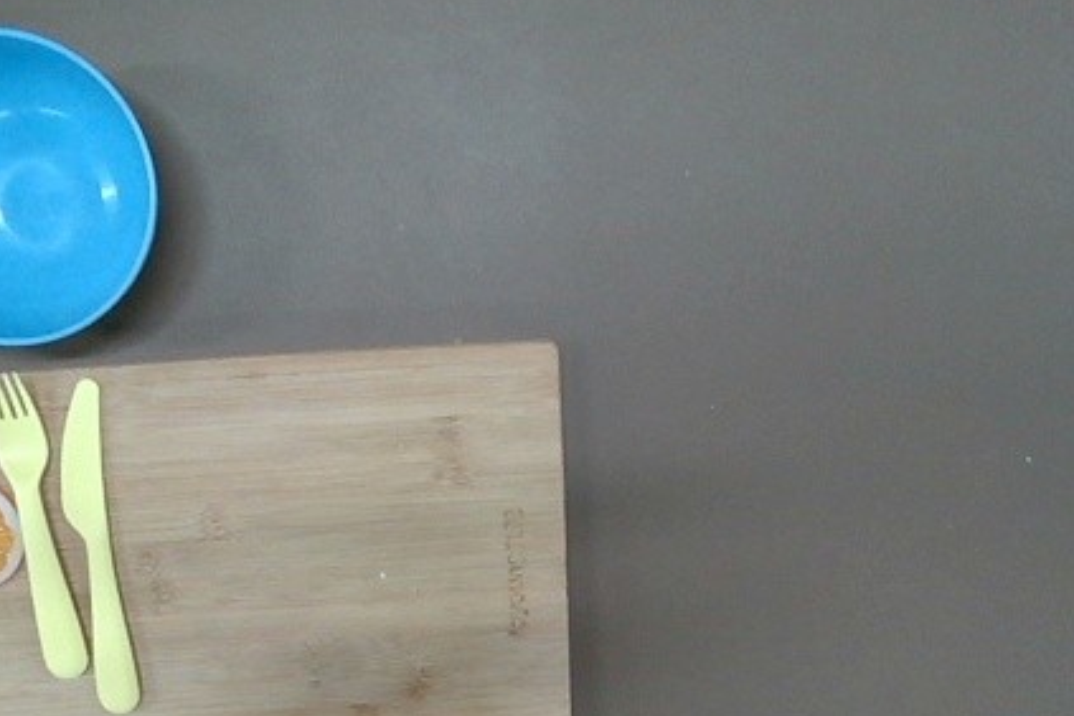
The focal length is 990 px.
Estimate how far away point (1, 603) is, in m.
0.505
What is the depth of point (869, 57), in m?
0.480
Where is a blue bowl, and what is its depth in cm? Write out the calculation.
Location: (1, 171)
Edges: (2, 29), (2, 344)
Size in the image = 344 − 29 = 315 px
True size ≈ 13.4 cm
Distance from the camera = focal length × true size ÷ size in the image = 990 × 13.4 ÷ 315 = 42.1 cm
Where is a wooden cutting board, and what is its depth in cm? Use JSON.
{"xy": [338, 537], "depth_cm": 50.5}
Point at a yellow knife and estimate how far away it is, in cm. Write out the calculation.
Location: (79, 450)
Edges: (73, 396), (117, 713)
Size in the image = √((117 − 73)² + (713 − 396)²) = 320 px
True size ≈ 16.6 cm
Distance from the camera = focal length × true size ÷ size in the image = 990 × 16.6 ÷ 320 = 51.4 cm
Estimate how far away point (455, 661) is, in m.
0.521
